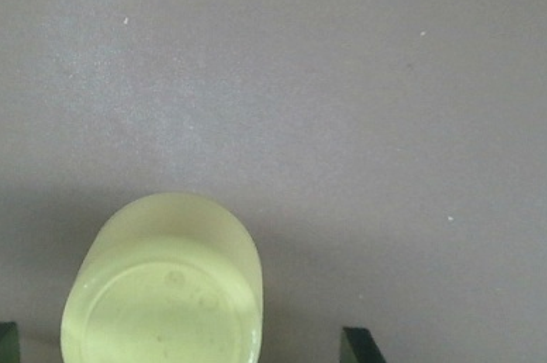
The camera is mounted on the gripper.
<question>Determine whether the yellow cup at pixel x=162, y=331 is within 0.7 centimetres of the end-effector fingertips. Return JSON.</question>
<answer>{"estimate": false}</answer>
